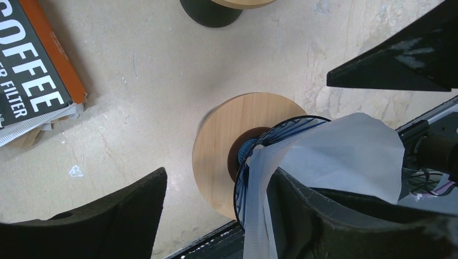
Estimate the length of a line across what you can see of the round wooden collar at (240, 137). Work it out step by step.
Physical size ≈ 10.6 cm
Edge pixels: (202, 195), (271, 93)
Size in pixels = √((271 - 202)² + (195 - 93)²) = 123 px
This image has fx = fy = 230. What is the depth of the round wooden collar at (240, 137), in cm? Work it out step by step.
Distance from the camera = focal length · physical size / size in pixels = 230 · 10.6 / 123 = 19.8 cm
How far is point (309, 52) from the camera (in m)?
0.352
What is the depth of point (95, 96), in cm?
29.2
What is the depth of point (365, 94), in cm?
39.2
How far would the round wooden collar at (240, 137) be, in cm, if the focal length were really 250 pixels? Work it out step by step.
Distance from the camera = focal length · physical size / size in pixels = 250 · 10.6 / 123 = 21.5 cm
